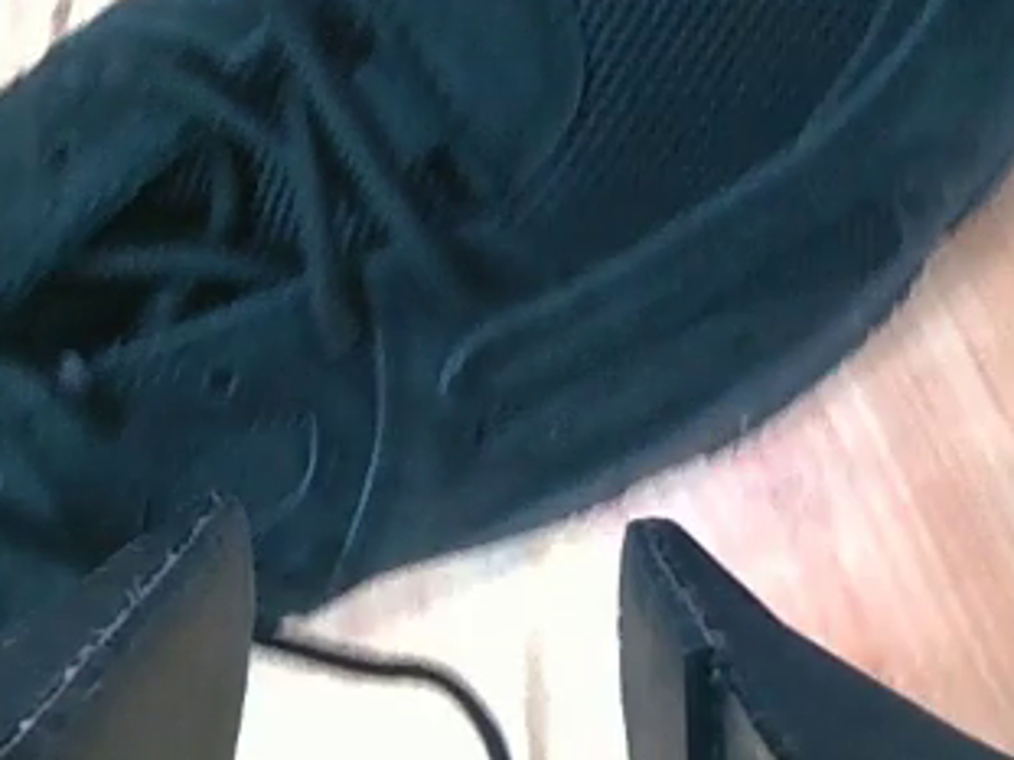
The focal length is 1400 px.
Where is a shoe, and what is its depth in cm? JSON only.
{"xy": [474, 187], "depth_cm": 16.1}
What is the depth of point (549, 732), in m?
0.259
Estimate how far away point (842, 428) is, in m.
0.225
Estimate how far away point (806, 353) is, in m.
0.198
